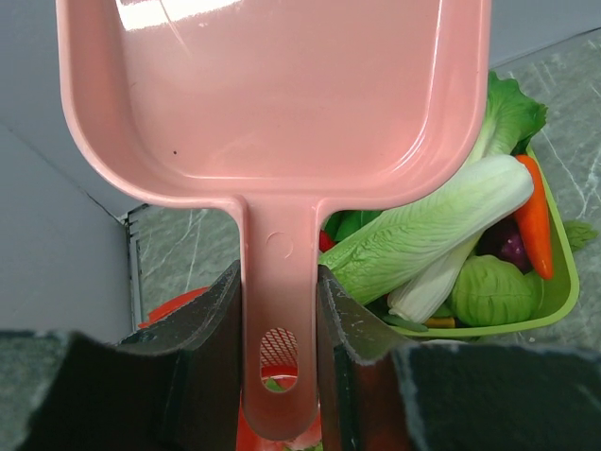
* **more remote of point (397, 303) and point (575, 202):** Point (575, 202).
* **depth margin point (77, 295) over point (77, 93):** 40.2 cm.
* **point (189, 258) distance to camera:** 64.4 cm.
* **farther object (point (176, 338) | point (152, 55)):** Point (152, 55).
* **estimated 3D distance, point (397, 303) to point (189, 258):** 37.3 cm.
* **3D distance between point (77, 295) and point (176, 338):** 54.4 cm.
